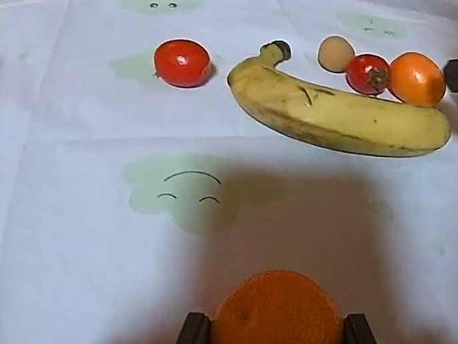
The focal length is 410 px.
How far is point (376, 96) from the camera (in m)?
0.251
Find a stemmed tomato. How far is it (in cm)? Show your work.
Location: (370, 73)
Endpoints: (343, 73), (389, 76)
Size in the image = √((389 − 343)² + (76 − 73)²) = 46 px
Real size ≈ 2.9 cm
Distance from the camera = focal length × real size / size in the image = 410 × 2.9 / 46 = 25.8 cm
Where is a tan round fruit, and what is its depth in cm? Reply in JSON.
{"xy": [333, 53], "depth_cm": 24.9}
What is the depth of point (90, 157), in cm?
17.2
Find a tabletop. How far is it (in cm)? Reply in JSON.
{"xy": [44, 219], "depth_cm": 14.7}
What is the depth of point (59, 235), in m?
0.144
